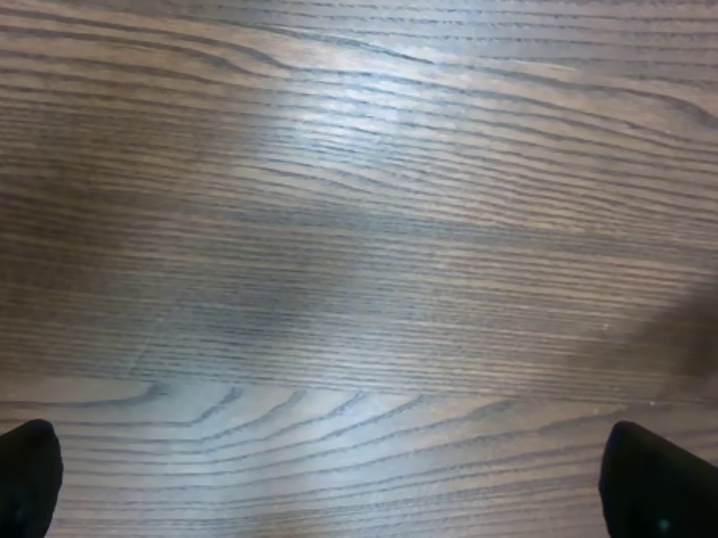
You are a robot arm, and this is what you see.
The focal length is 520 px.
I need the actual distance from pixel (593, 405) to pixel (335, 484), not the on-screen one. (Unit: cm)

Close to 14.7cm.

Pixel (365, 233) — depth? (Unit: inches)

Roughly 9.5in from the viewpoint.

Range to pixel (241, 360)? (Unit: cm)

The camera is 25.0cm from pixel (241, 360).

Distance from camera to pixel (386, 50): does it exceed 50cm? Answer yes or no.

no

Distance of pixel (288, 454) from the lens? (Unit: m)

0.270m.

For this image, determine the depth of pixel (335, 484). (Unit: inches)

11.0in, roughly.

